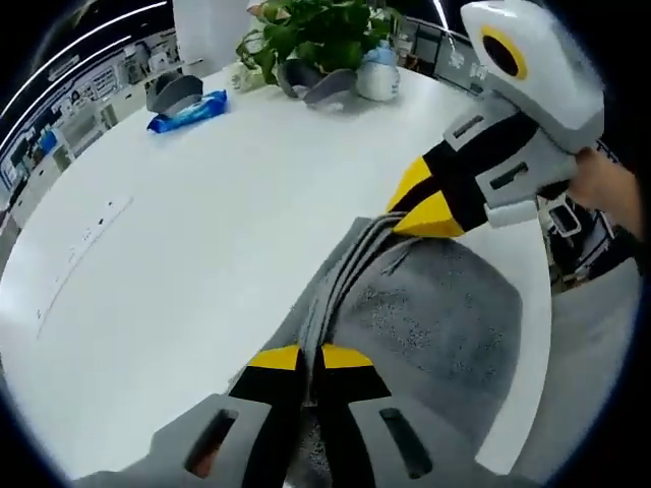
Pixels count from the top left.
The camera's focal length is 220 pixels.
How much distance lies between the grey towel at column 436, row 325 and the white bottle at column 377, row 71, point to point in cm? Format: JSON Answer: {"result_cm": 47.6}
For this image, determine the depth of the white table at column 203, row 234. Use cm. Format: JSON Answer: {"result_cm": 17.6}
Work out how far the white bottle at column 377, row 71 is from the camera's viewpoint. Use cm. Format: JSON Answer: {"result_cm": 33.1}
